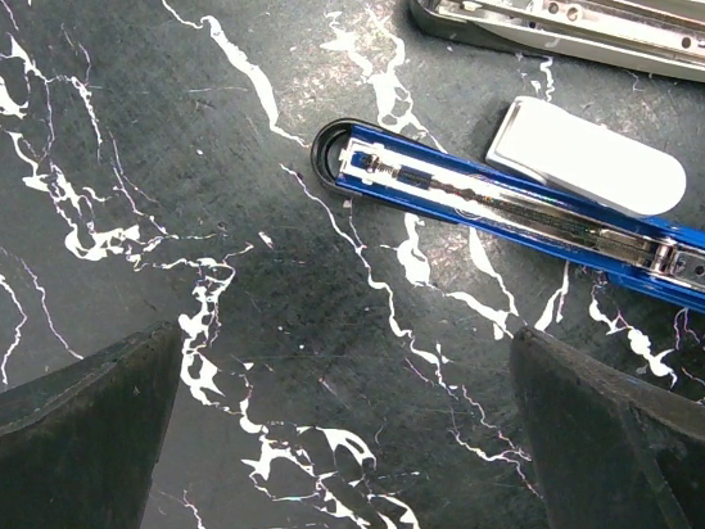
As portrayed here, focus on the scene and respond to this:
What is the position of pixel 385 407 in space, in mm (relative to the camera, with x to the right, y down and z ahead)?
(15, 65, 251)

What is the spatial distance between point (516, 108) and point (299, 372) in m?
0.143

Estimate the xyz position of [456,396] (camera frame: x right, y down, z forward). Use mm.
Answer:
(47, 60, 252)

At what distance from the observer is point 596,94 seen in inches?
9.06

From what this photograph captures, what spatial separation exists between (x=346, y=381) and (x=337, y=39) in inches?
5.70

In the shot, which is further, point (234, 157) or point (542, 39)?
point (234, 157)

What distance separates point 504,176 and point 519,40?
5.2cm

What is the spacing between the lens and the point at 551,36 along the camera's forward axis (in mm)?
202

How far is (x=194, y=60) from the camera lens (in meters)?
0.220

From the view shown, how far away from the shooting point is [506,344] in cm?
24.9

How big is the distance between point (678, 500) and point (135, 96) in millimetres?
221

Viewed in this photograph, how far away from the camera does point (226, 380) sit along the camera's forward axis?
245mm

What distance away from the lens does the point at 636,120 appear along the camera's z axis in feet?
0.764

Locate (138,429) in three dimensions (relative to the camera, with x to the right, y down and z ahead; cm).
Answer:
(-4.7, 3.6, 12.1)

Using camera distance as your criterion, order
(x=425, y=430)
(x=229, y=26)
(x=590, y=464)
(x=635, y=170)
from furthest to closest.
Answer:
(x=425, y=430) → (x=229, y=26) → (x=635, y=170) → (x=590, y=464)

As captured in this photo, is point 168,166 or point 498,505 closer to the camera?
point 168,166

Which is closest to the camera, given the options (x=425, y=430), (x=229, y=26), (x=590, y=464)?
(x=590, y=464)

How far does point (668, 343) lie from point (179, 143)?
0.765ft

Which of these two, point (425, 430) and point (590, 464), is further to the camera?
point (425, 430)

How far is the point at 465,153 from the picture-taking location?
232 millimetres

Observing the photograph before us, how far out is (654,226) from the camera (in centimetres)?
21.7

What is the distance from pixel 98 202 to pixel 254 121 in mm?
73

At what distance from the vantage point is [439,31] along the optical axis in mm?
214
